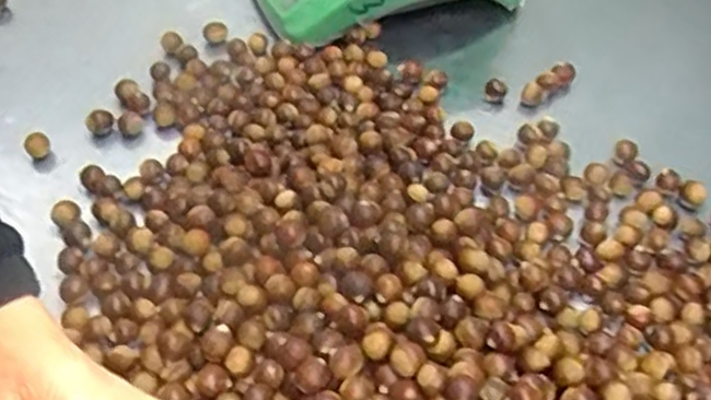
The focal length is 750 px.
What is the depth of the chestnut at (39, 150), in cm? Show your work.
Endpoints: (37, 131), (37, 164)
Physical size ≈ 3.1 cm
Size in pixels = 164 − 131 = 33 px
Depth = focal length × physical size / size in pixels = 750 × 3.1 / 33 = 70.5 cm
